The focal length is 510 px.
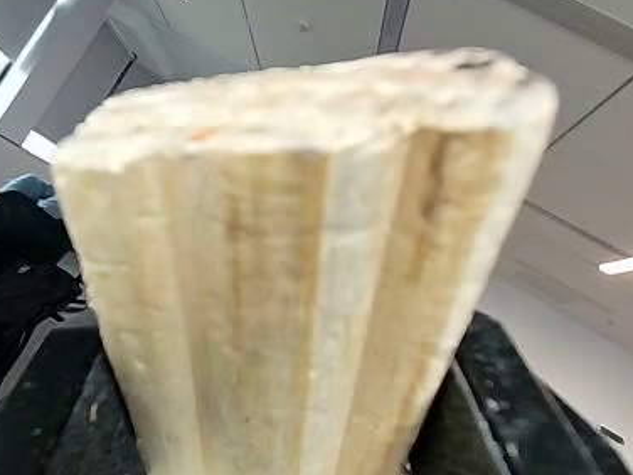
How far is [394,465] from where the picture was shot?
7.7 centimetres

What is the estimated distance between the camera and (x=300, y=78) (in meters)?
0.065

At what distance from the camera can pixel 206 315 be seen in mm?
59

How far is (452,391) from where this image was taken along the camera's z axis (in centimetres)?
6.6

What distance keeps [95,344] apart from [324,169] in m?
0.039

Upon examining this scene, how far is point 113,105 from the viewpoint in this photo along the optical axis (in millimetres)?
61

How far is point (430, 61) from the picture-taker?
6.5 cm

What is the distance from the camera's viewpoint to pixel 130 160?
0.053m

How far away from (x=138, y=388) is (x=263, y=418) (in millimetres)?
17

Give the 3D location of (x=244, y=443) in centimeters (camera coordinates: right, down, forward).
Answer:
(-1.0, 2.9, 6.9)

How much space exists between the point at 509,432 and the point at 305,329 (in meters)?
0.025

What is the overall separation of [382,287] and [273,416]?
0.023 metres

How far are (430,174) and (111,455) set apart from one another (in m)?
0.054

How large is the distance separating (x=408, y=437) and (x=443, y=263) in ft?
0.094

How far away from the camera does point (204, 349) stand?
0.199 feet

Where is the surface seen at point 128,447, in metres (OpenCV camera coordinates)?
(-0.027, 0.031, 0.071)

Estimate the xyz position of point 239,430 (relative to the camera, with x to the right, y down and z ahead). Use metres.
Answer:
(-0.010, 0.026, 0.067)

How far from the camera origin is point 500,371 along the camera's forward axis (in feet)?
0.213
